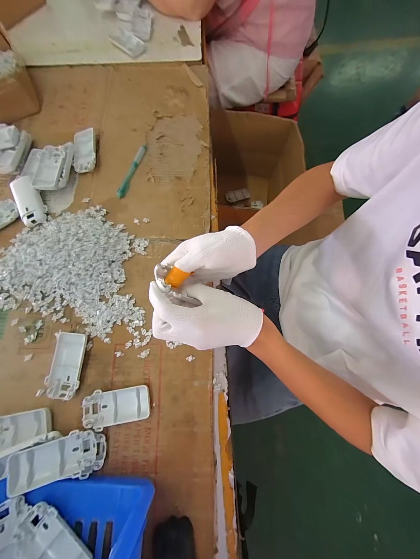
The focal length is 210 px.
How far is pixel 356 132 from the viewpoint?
4.130 ft

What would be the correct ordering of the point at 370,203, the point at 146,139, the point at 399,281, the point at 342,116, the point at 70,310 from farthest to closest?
the point at 342,116 → the point at 146,139 → the point at 70,310 → the point at 370,203 → the point at 399,281

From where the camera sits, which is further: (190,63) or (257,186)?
(257,186)

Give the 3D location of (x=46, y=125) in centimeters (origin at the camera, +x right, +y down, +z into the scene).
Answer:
(-35.4, -33.4, 45.5)

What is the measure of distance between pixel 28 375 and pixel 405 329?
521 millimetres

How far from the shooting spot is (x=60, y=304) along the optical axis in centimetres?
35.4

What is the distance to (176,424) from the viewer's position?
0.32m

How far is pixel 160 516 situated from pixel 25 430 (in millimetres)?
224

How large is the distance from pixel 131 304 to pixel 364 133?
65.74 inches

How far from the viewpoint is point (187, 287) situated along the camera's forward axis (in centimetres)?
28.1

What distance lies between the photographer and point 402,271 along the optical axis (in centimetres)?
24.9

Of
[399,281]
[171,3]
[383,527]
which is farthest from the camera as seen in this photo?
[383,527]

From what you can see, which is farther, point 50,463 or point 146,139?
point 146,139

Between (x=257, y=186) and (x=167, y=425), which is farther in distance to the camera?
(x=257, y=186)

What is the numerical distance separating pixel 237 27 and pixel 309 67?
1.842ft

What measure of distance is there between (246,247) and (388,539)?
1194 mm

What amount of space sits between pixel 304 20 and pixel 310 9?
0.02 meters

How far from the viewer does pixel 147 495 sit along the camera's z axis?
0.26m

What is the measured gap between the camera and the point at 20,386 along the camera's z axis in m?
0.33

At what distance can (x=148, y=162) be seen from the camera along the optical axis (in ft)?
1.41

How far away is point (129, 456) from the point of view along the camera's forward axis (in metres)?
0.30

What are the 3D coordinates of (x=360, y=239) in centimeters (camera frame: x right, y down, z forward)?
(23.6, -6.3, 32.9)

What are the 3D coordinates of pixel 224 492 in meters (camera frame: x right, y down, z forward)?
(0.021, 0.303, 0.298)
